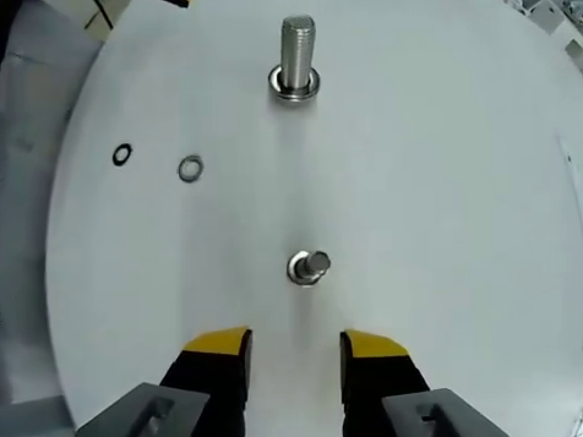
What's the depth to the large bolt near column 299, row 56 in centimeters? -> 13.3 centimeters.
Depth of the spot at pixel column 310, row 3 minus depth of the pale washer near column 189, row 168 in centimeters? -> 5.2 centimeters.
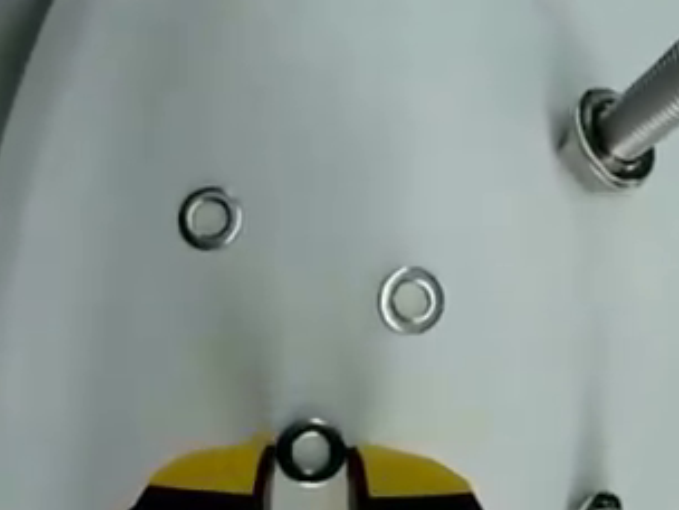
What's the depth to the white worktop near column 298, row 30 in centimeters? -> 15.5 centimeters.
